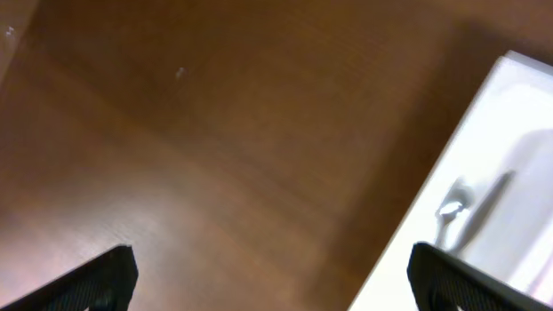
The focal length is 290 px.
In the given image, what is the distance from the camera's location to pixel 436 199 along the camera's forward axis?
24.0cm

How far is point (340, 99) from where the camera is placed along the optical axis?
30.3cm

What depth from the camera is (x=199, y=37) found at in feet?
1.102

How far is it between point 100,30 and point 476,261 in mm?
500

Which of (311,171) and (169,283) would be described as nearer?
(311,171)

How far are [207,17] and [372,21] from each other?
18.3 centimetres

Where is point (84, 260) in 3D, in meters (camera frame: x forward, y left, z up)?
(0.375, 0.253, -0.139)

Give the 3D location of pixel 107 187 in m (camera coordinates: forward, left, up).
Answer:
(0.366, 0.216, -0.042)

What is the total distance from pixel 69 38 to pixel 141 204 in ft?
0.786

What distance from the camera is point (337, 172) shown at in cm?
30.5

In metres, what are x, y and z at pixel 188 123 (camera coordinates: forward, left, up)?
(0.340, 0.103, 0.038)

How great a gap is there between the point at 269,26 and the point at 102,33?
8.62 inches

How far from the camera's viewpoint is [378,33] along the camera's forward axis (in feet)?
0.965

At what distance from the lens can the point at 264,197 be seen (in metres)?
0.322

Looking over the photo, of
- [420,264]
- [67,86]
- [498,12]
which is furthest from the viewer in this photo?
[67,86]

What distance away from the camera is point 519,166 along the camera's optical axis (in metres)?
0.268

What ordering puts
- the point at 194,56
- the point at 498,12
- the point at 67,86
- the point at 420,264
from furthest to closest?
the point at 67,86 > the point at 194,56 > the point at 498,12 > the point at 420,264

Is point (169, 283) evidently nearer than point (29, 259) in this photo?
Yes

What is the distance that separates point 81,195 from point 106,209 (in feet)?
0.137

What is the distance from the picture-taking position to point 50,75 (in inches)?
15.05

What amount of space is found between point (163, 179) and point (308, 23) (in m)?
0.245

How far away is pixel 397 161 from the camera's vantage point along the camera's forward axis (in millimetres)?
292

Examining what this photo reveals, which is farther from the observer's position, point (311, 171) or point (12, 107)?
point (12, 107)
